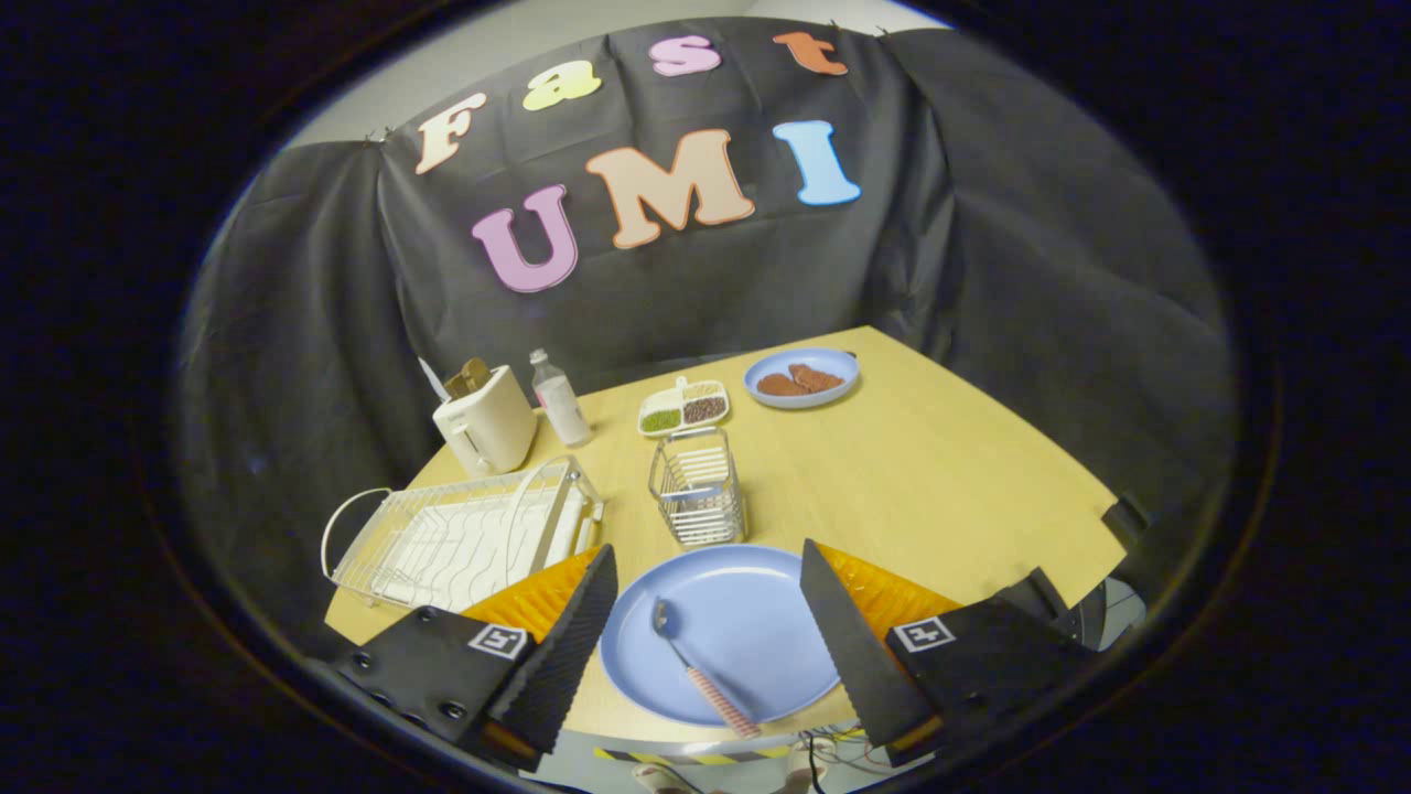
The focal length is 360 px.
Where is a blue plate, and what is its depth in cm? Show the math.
Location: (825, 360)
Opposite edges: (744, 378), (857, 378)
Apparent size = 857 - 744 = 113 px
Physical size ≈ 20.2 cm
Distance from the camera = focal length × physical size / apparent size = 360 × 20.2 / 113 = 64.4 cm
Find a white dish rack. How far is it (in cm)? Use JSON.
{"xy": [453, 538], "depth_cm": 42.8}
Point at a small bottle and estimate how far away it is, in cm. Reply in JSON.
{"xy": [556, 395], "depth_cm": 58.0}
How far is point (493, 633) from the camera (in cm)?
6.0
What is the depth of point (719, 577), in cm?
30.8
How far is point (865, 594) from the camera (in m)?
0.093
